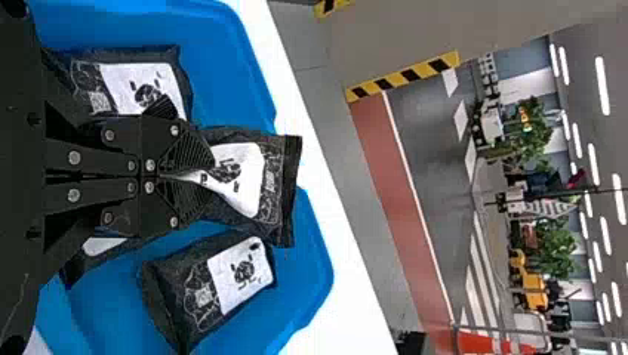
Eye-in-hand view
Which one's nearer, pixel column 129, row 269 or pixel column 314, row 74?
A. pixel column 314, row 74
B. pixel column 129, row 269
B
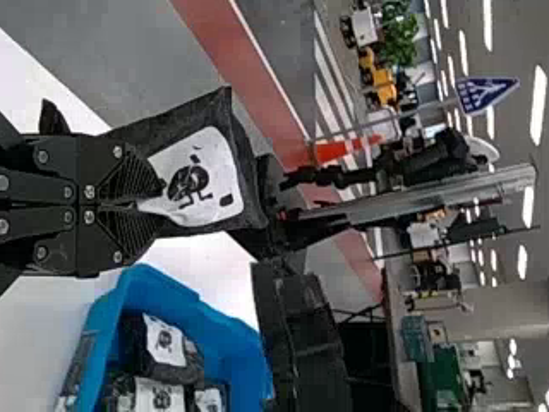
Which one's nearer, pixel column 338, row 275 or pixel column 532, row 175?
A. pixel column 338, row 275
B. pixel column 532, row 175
B
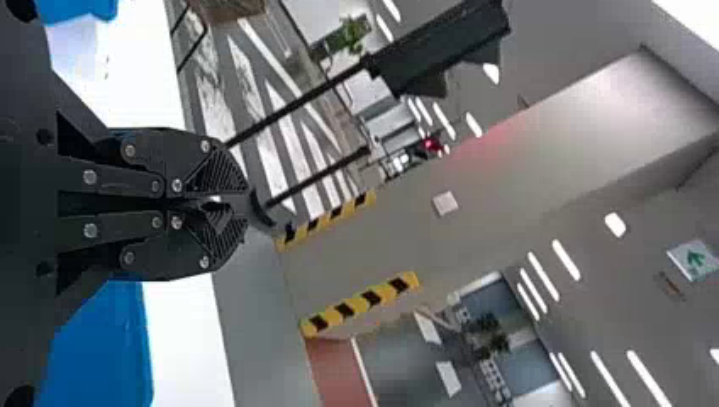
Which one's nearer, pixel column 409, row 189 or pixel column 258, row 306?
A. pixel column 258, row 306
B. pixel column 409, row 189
A
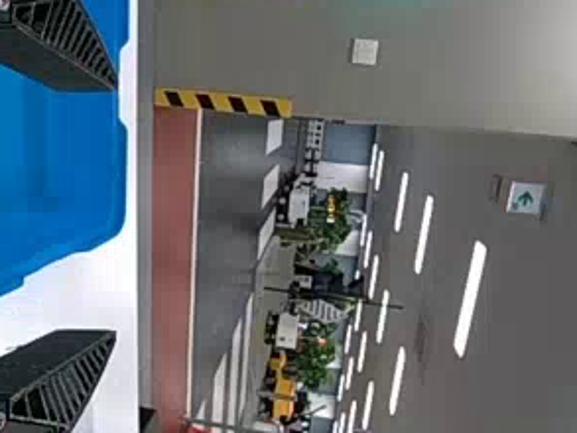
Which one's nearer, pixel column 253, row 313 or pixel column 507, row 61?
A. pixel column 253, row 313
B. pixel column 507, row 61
B
